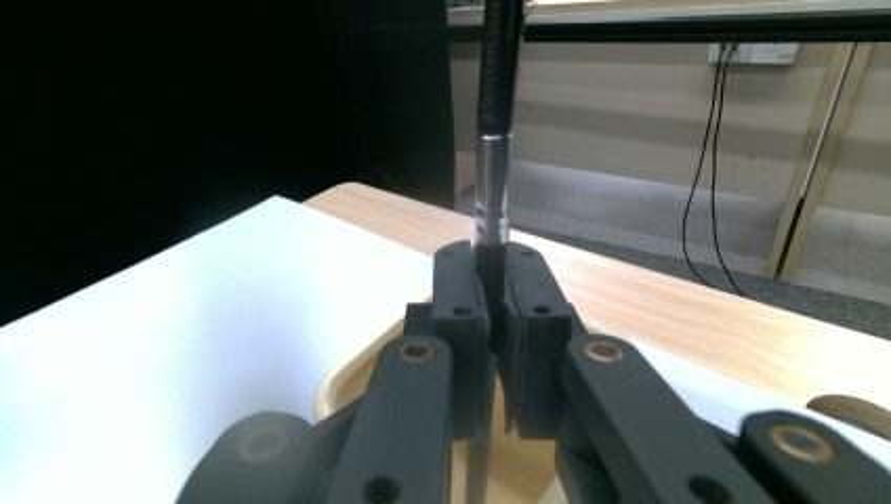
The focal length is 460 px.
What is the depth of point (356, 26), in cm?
121.8
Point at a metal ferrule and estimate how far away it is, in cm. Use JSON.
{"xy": [492, 143], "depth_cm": 8.2}
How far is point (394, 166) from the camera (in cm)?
134.9
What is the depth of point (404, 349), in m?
0.072
